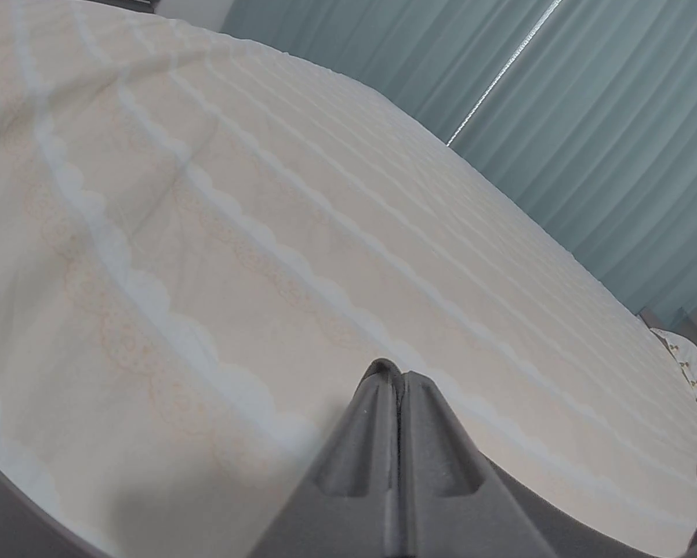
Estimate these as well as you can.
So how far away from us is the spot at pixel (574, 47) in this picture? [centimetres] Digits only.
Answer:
77.0
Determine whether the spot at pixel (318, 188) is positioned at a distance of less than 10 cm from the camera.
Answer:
No.
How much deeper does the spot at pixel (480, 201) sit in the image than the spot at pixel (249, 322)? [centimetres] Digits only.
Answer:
45.6
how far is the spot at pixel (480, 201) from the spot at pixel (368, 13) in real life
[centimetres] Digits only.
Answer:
124.0
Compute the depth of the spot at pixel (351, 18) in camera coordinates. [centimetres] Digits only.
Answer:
115.5
